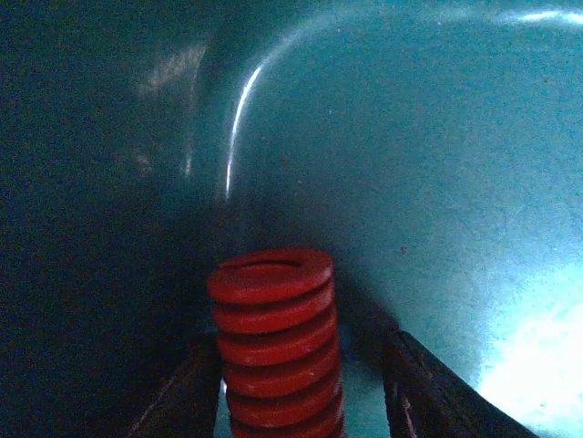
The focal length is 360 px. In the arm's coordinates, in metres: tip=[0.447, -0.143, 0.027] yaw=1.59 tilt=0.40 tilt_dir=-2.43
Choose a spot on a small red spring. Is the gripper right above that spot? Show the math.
Small red spring: at (274, 310)
Going straight down, the gripper lands at: (300, 348)
Error right in the picture ~ 0.000 m
Error up in the picture ~ 0.018 m
Picture right, in the arm's axes = (cos(yaw), sin(yaw)) = (cos(1.59), sin(1.59)) = (-0.019, 1.000)
Picture up, in the arm's axes = (-sin(yaw), cos(yaw)) = (-1.000, -0.019)
Move = error right * picture right + error up * picture up = 0.000 * (-0.019, 1.000) + 0.018 * (-1.000, -0.019) = (-0.018, 0.000) m
Goal = tip + move = (0.447, -0.143) + (-0.018, 0.000) = (0.429, -0.143) m
Distance to move = sqrt((-0.018)**2 + 0.000**2) = 0.018 m
Lined up (within 0.02 m)? 0.018 < 0.02, so yes
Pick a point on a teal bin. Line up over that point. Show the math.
Teal bin: at (399, 137)
Going straight down, the gripper lands at: (300, 348)
Error right in the picture ~ 0.024 m
Error up in the picture ~ 0.055 m
Picture right, in the arm's axes = (cos(yaw), sin(yaw)) = (cos(1.59), sin(1.59)) = (-0.019, 1.000)
Picture up, in the arm's axes = (-sin(yaw), cos(yaw)) = (-1.000, -0.019)
Move = error right * picture right + error up * picture up = 0.024 * (-0.019, 1.000) + 0.055 * (-1.000, -0.019) = (-0.055, 0.023) m
Goal = tip + move = (0.447, -0.143) + (-0.055, 0.023) = (0.392, -0.120) m
Distance to move = sqrt((-0.055)**2 + 0.023**2) = 0.060 m
Lined up before the move (within 0.02 m)? 0.060 >= 0.02, so no
